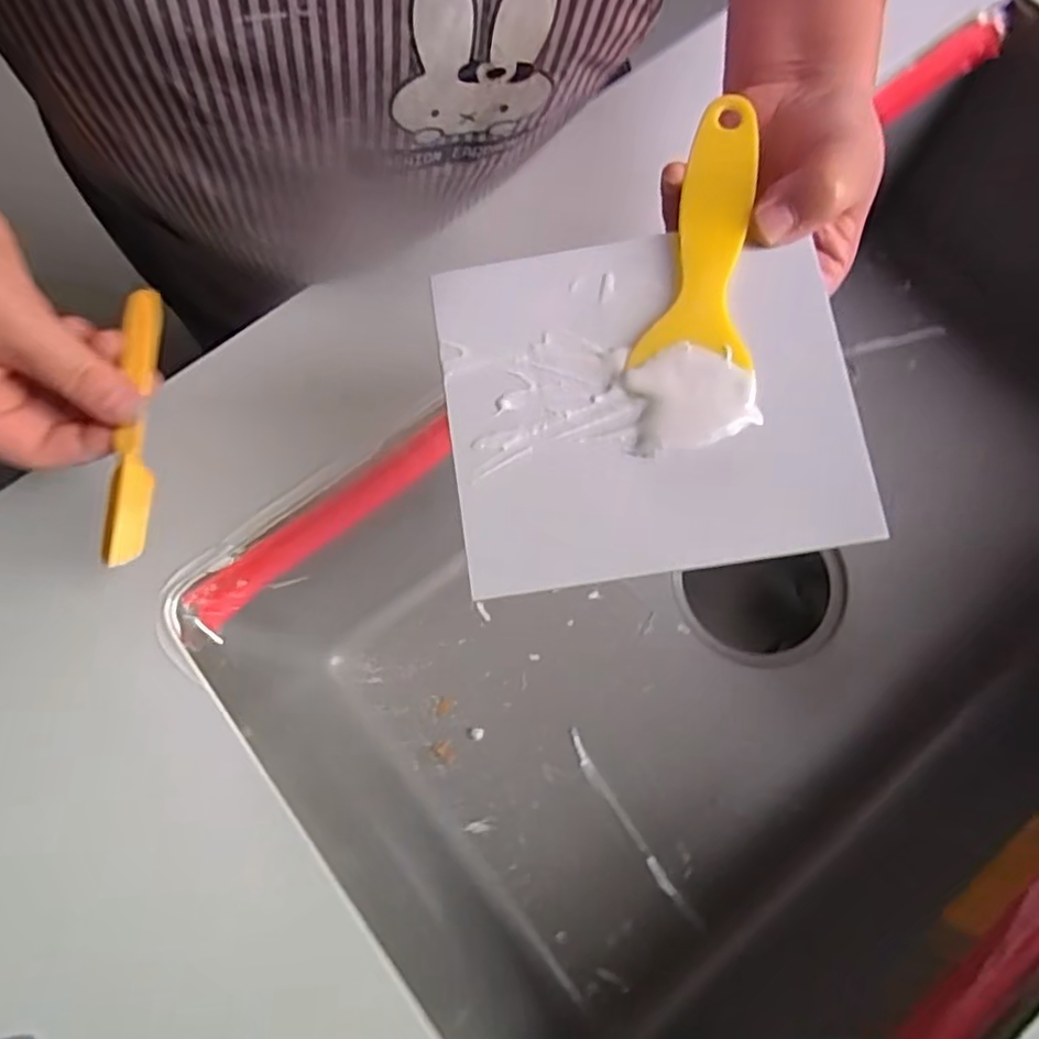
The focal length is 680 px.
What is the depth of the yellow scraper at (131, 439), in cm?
30.7
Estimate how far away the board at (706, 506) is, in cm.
26.0
